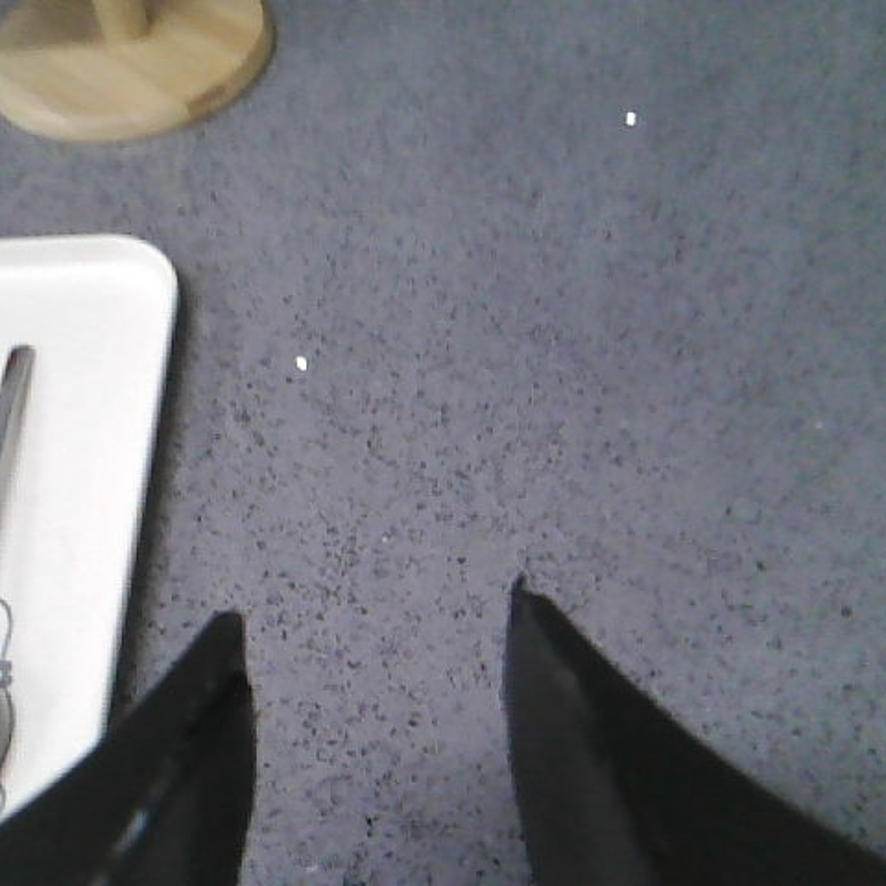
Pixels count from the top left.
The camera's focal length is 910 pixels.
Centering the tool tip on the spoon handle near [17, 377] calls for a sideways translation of 14.0 cm left.
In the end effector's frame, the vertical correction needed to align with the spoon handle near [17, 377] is 3.8 cm down.
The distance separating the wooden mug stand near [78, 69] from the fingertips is 43.5 cm.
